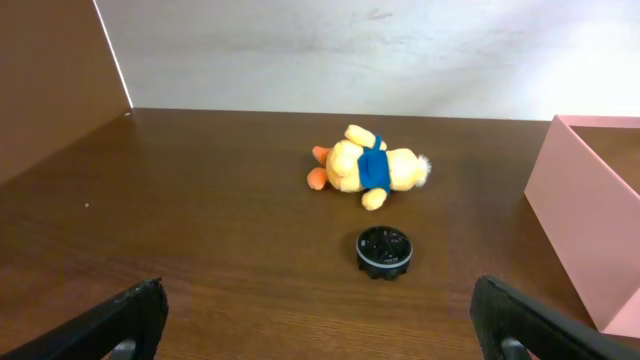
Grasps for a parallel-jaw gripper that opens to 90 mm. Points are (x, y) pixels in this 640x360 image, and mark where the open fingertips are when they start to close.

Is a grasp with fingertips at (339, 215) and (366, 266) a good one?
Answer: No

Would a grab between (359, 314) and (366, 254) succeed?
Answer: No

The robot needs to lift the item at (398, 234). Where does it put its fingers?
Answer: [[345, 252], [421, 262]]

